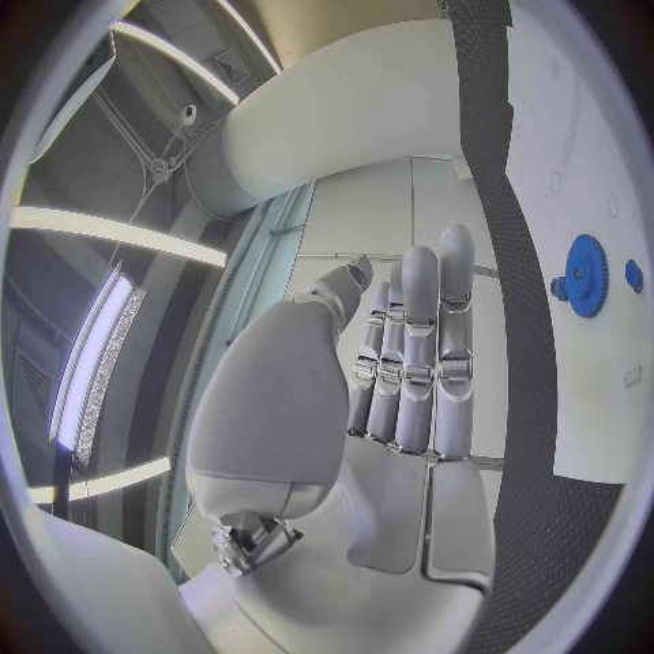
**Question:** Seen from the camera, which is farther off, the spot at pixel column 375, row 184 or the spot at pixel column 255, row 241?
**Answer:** The spot at pixel column 255, row 241.

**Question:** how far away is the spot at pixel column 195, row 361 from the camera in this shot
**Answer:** 1.21 m.

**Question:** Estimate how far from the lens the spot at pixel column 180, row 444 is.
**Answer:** 1.03 m.

